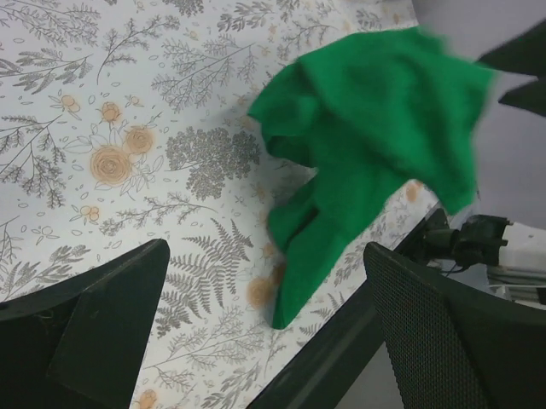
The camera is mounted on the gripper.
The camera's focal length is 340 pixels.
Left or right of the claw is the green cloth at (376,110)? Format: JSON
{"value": "right"}
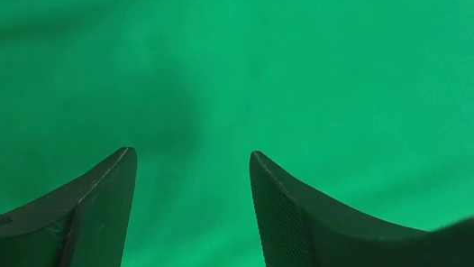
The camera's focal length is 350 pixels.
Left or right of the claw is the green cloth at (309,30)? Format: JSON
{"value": "right"}
